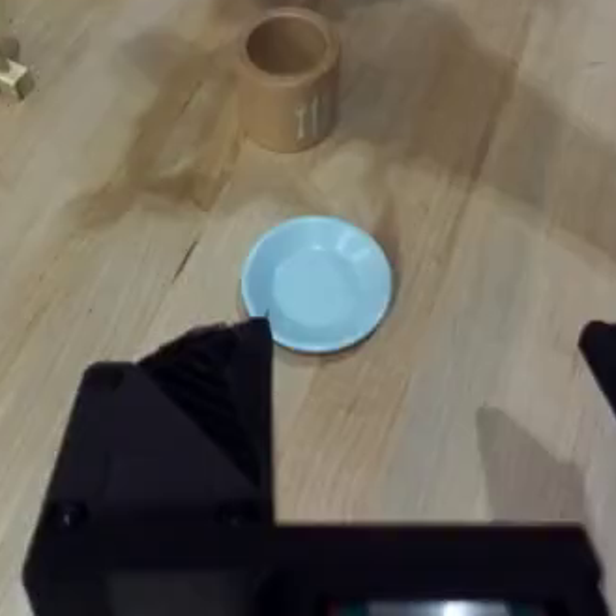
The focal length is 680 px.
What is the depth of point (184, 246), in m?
0.381
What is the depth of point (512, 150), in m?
0.403
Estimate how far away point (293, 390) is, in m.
0.342
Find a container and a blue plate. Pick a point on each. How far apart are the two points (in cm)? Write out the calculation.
Container: at (293, 79), depth ≈ 35.9 cm
Blue plate: at (317, 283), depth ≈ 36.5 cm
Gap across the image ≈ 10.8 cm
Depth gap = 36.5 − 35.9 = 0.6 cm
Total distance = √(gap across the image² + depth gap²) = √(10.8² + 0.6²) = 10.8 cm
